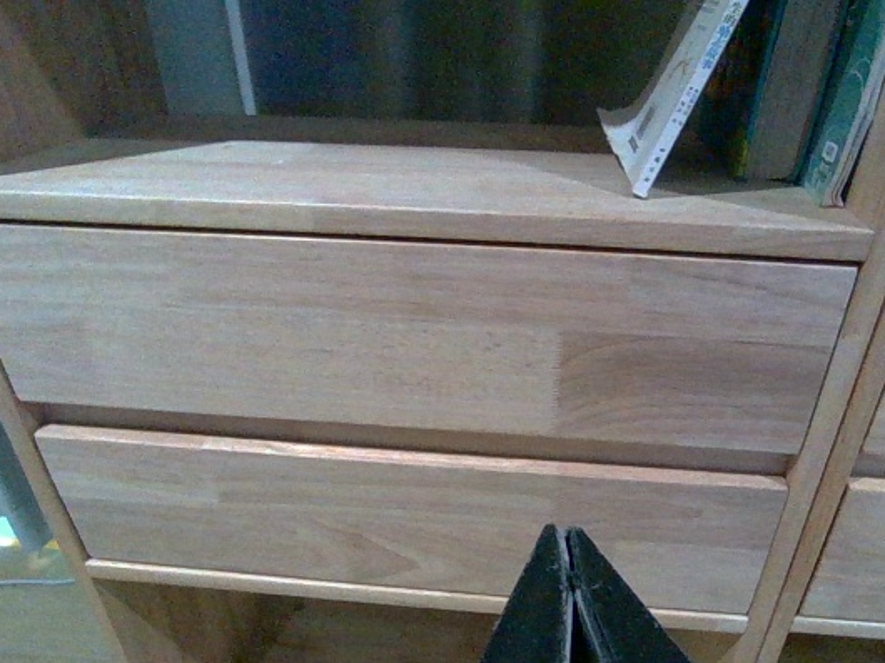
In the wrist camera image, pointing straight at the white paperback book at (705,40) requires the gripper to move up.
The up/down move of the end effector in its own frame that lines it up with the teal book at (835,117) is 2.2 centimetres up.
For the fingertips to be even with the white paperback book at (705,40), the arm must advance 35.6 centimetres.
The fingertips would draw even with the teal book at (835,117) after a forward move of 36.0 centimetres.
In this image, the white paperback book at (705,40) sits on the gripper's right.
